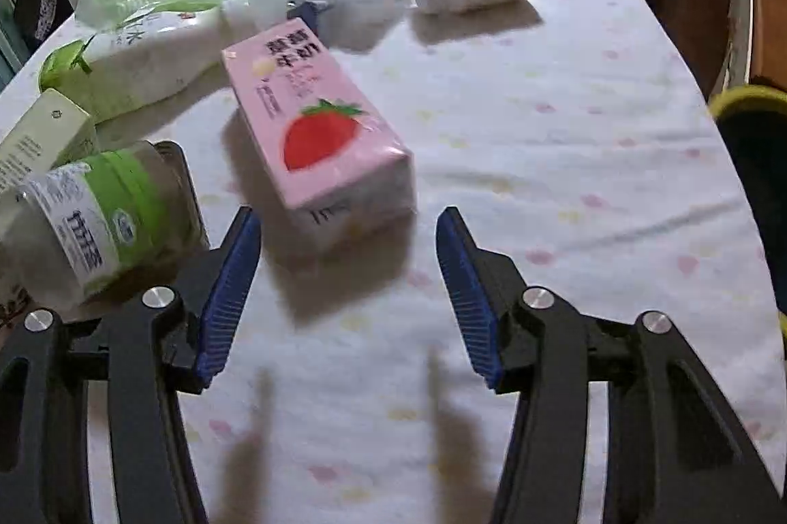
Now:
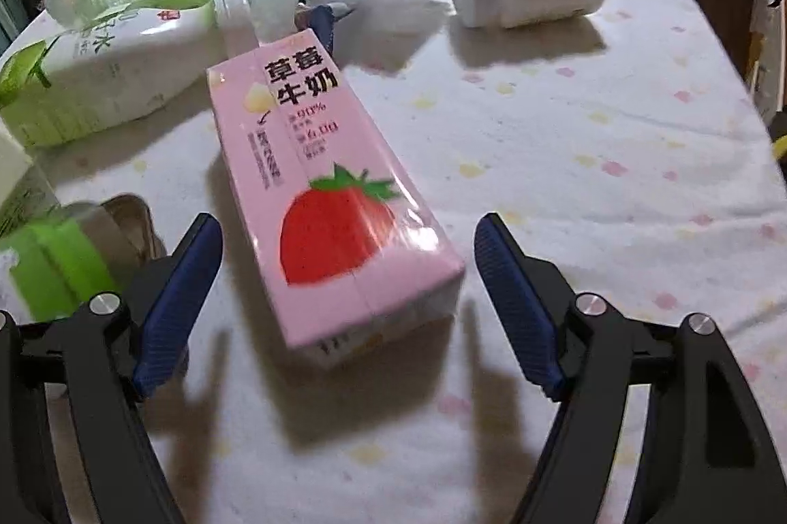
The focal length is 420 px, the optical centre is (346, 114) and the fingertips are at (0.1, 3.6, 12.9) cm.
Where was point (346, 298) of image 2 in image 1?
[329, 174]
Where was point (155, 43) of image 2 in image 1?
[177, 36]
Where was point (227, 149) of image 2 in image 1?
[242, 100]
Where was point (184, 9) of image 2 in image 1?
[198, 11]
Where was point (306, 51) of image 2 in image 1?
[296, 32]
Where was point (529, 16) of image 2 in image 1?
[473, 1]
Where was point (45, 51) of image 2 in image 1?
[84, 46]
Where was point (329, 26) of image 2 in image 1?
[313, 16]
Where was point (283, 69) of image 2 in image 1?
[280, 45]
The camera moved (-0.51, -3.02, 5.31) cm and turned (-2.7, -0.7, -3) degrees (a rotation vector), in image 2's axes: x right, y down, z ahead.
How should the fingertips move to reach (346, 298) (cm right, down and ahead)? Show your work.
In image 1: (329, 174)
Lens distortion: too large to triangulate
Depth ≈ 9.5 cm
Right of the camera ≈ 0.0 cm
Down from the camera ≈ 4.5 cm
Offset = (right, down, depth) - fingertips = (0.0, 4.5, 9.5) - (0.1, 3.6, 12.9) = (-0.1, 0.9, -3.4) cm
Would closing now pinch that exact spot? maybe
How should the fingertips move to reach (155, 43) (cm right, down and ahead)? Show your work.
In image 1: (177, 36)
Lens distortion: noticeable, but triangulation still works here
Without the rotation = (177, 36) rotated by (2.7, 0.7, 3) degrees = (186, 7)
Shift in y = 7 - 43 = -36 px
Pixels from centre = 7 - 114 = -107 px
Depth = (focal length · move down - pixels from centre · move ahead) / shift = (420 · (-3.02) - (-107) · 5.31) / (-36) = (-1268.4 - (-568.17)) / (-36) = -700.23 / (-36) = 19.5 cm
Right of the camera ≈ -9.7 cm
Down from the camera ≈ -3.6 cm
Offset = (right, down, depth) - fingertips = (-9.7, -3.6, 19.5) - (0.1, 3.6, 12.9) = (-9.8, -7.2, 6.6) cm
Would closing now pinch that exact spot? no
